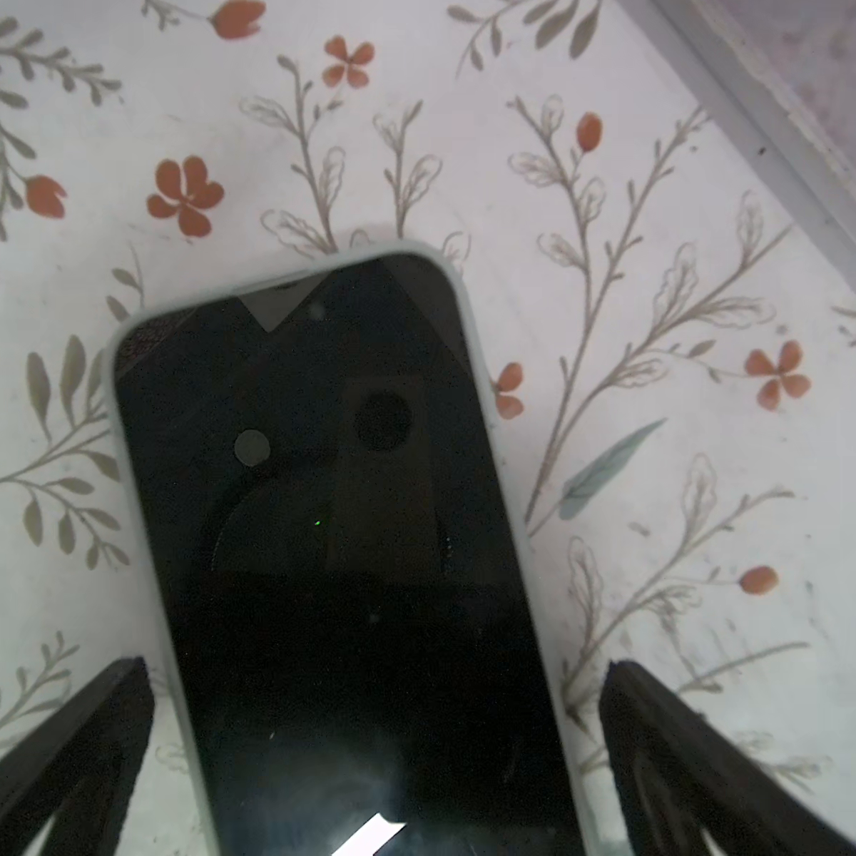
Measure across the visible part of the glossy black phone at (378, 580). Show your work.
True size ≈ 7.5 cm
Edges: (168, 631), (514, 548)
Size in pixels = √((514 − 168)² + (631 − 548)²) = 356 px
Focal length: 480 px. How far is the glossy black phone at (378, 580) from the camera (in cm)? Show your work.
Distance = focal length × true size / size in pixels = 480 × 7.5 / 356 = 10.1 cm
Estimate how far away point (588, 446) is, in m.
0.10
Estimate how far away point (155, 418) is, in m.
0.10
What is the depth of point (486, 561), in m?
0.10
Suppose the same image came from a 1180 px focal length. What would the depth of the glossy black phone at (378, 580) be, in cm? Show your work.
Distance = focal length × true size / size in pixels = 1180 × 7.5 / 356 = 24.9 cm
